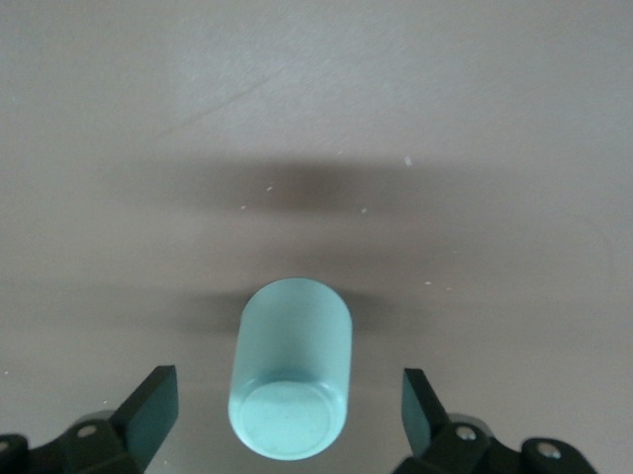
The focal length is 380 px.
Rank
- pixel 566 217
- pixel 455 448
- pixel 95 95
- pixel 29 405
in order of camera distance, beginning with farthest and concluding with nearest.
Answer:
1. pixel 29 405
2. pixel 566 217
3. pixel 95 95
4. pixel 455 448

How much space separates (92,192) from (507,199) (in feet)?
0.830

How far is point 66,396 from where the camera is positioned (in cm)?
27.2

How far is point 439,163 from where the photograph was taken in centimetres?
22.7

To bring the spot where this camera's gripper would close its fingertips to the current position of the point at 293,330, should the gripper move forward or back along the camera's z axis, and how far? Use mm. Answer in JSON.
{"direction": "forward", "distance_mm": 35}

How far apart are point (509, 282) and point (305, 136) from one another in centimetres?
16.1

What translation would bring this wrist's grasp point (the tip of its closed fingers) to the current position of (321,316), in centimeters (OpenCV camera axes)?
(1.2, -1.5, 5.5)

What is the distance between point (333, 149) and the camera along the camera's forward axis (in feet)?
0.735

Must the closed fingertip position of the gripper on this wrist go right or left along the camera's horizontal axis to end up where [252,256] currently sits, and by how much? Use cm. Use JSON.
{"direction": "left", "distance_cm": 3.1}

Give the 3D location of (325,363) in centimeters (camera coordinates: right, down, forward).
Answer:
(0.3, 6.0, 18.3)

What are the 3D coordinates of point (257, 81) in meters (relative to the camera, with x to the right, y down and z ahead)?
(-0.034, -0.088, 0.213)

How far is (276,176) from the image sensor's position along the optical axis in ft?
0.749

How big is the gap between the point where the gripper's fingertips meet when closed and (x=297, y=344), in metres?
0.026

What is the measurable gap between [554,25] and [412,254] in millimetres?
148

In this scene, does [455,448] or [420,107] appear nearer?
[455,448]

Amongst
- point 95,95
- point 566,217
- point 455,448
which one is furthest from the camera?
point 566,217

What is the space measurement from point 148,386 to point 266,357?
0.060m

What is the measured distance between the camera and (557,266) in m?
0.245

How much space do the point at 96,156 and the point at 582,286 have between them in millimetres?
316

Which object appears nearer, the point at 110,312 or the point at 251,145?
the point at 251,145

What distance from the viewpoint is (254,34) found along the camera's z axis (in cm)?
20.7

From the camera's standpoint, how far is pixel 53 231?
0.237 m

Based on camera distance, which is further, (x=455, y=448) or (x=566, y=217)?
(x=566, y=217)

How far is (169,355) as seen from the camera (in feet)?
0.862

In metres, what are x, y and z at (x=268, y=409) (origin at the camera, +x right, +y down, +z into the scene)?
(-0.023, 0.078, 0.173)

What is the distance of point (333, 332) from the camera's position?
0.701 feet

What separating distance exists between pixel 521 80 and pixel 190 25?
18.6 centimetres
